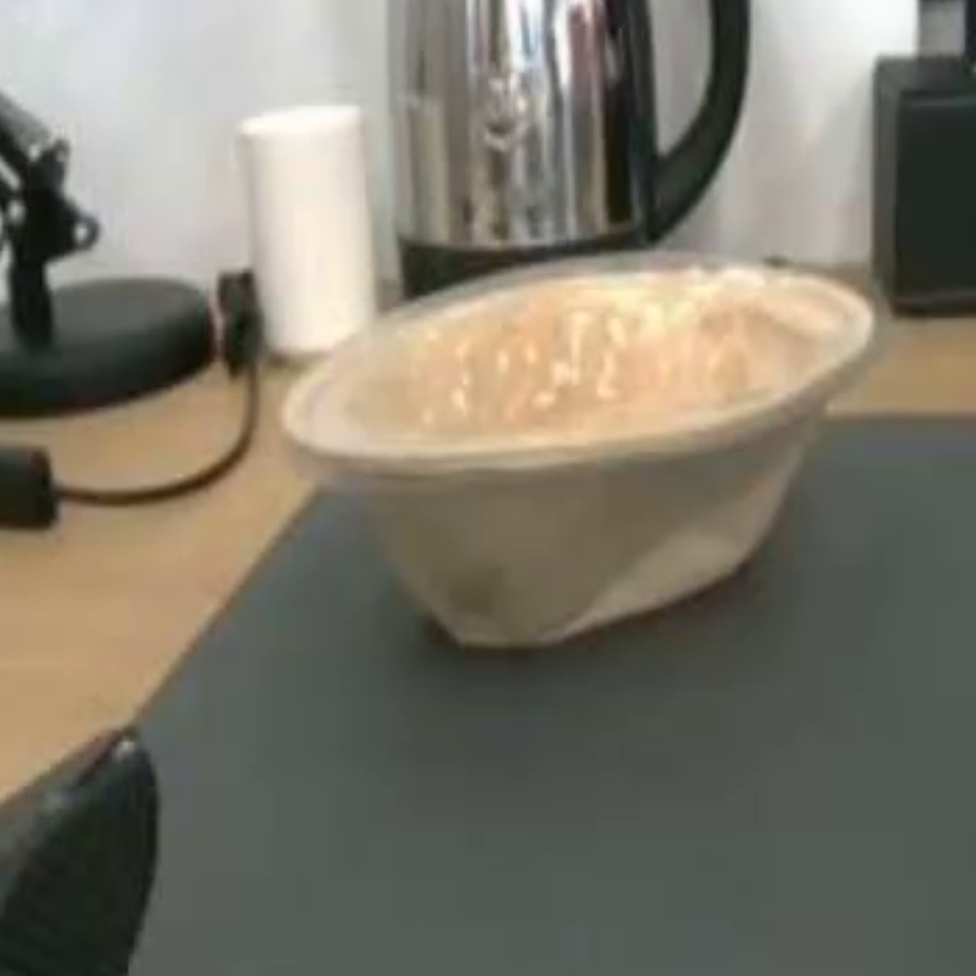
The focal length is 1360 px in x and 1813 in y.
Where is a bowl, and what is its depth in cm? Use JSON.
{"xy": [639, 483], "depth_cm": 39.4}
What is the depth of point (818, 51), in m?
0.820
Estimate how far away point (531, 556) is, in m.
0.402
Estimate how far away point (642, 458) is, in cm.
37.7
